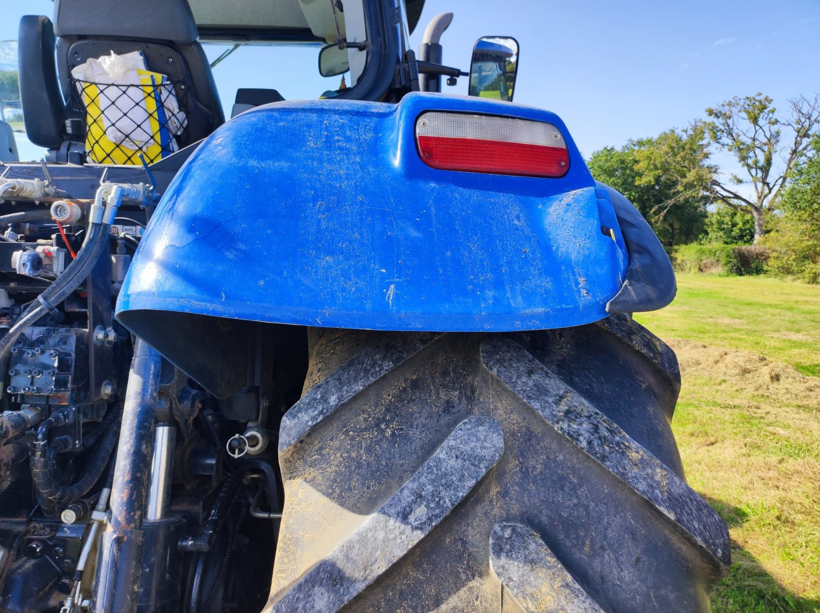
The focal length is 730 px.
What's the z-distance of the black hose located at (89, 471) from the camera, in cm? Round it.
149 centimeters.
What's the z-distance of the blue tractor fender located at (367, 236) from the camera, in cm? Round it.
110 centimeters.
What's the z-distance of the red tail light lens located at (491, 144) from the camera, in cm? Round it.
122 centimeters.
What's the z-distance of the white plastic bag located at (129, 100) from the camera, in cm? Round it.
177 centimeters.
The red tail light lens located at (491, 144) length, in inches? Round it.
It comes to about 10 inches.
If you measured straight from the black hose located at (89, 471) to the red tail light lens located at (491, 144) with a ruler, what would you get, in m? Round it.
Roughly 1.03 meters.
